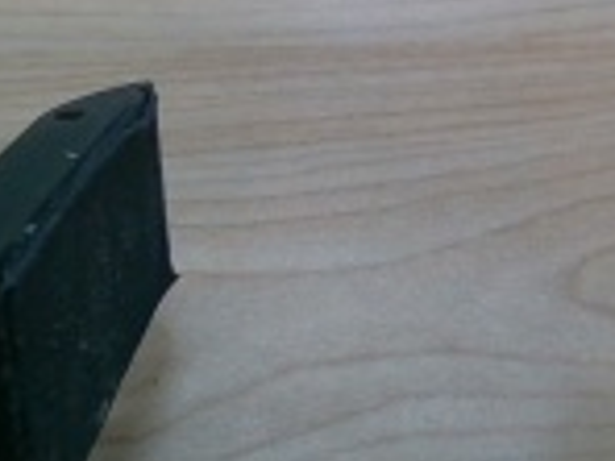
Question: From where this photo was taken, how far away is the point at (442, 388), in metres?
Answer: About 0.115 m.

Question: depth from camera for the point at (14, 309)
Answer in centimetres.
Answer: About 6.6 cm.

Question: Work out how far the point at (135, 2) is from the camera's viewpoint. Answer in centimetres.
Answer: About 14.0 cm.

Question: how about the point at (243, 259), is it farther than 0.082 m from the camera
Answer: Yes.

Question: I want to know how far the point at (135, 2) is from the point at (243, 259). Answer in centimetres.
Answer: About 4.7 cm.

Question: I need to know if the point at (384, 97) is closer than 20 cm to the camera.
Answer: Yes.

